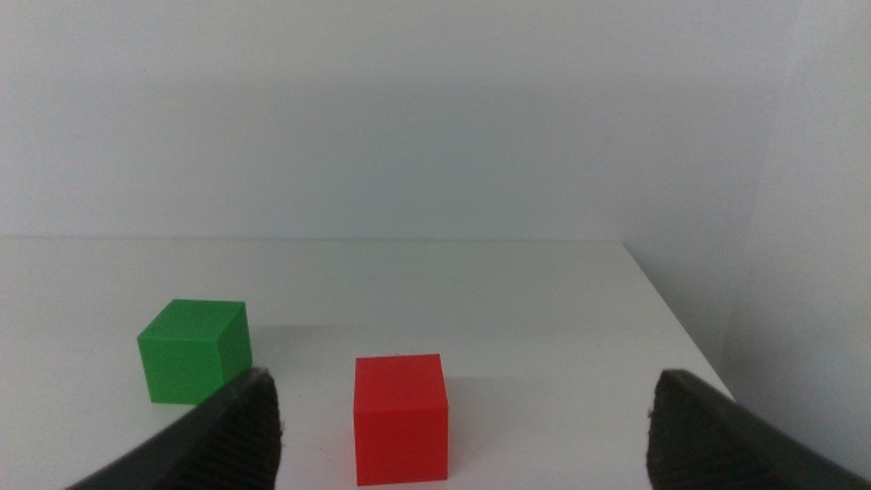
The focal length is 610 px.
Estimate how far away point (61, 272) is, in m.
0.58
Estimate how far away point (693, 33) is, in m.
0.58
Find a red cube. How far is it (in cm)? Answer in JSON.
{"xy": [402, 417], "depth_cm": 31.3}
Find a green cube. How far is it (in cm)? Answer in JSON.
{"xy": [193, 350], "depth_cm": 38.1}
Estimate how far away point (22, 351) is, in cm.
45.4
